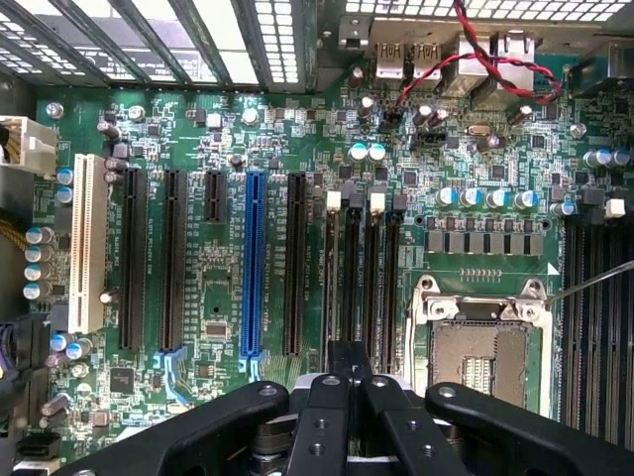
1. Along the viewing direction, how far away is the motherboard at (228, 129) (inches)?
Depth: 7.9in.
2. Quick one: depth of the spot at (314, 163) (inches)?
It's about 7.9in away.
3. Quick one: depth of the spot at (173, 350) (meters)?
0.191m from the camera.
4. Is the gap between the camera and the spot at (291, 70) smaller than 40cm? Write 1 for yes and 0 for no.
1
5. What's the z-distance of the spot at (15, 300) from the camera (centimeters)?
It's roughly 19.2cm from the lens.
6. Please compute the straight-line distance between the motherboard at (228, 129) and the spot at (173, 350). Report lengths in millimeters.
I get 114mm.
